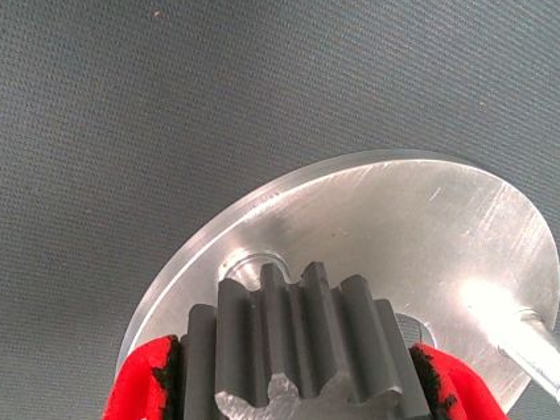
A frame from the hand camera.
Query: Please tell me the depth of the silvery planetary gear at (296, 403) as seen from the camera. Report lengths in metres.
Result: 0.074
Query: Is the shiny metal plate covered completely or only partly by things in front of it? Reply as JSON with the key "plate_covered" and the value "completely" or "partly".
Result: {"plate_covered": "partly"}
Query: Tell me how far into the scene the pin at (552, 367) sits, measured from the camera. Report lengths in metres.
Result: 0.135
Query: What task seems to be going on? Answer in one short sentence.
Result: A gear is being held over a metal plate, seemingly to be put on it or taken off it.
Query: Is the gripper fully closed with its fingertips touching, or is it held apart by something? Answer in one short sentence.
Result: It is held apart, with its fingers closed around an object between them.
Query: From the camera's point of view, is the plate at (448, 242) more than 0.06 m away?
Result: Yep
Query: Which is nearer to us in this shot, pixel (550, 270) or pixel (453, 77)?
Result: pixel (453, 77)
